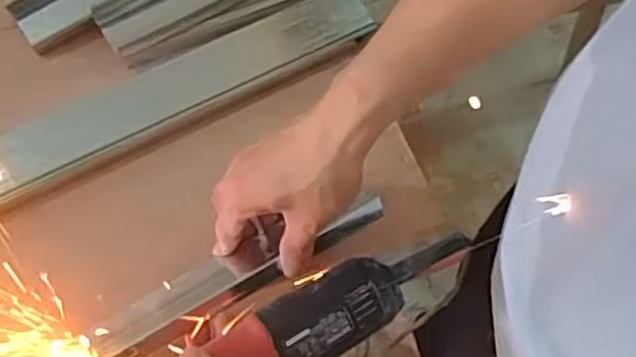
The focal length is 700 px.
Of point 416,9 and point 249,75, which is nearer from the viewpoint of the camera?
point 416,9

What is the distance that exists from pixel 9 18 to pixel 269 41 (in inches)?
8.83

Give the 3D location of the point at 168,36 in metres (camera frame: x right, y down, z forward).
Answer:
(-0.127, -0.118, 0.598)

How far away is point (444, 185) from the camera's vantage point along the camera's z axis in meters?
1.411

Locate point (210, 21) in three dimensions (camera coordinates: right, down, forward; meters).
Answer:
(-0.092, -0.132, 0.606)

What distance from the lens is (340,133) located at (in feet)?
1.389

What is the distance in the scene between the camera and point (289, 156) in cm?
44.4

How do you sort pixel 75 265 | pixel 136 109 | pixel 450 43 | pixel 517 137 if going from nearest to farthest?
pixel 450 43 → pixel 75 265 → pixel 136 109 → pixel 517 137

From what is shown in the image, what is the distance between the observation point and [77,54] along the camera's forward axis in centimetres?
59.1

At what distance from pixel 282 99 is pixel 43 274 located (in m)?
0.241

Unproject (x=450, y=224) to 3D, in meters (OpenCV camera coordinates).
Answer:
(0.268, 0.097, 1.429)

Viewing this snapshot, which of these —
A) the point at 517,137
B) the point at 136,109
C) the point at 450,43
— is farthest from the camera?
the point at 517,137

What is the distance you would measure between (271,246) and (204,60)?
172 millimetres

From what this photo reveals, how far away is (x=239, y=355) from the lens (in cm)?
45.3

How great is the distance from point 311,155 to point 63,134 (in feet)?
0.741

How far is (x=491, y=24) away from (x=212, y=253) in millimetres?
260

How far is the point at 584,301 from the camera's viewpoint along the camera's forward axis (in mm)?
339

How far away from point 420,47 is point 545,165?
0.095 m

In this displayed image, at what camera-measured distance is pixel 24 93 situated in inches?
22.70

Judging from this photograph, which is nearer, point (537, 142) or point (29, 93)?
point (537, 142)

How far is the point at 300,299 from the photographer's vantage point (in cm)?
47.2

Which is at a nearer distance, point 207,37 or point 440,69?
point 440,69

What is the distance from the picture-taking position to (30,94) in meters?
0.578
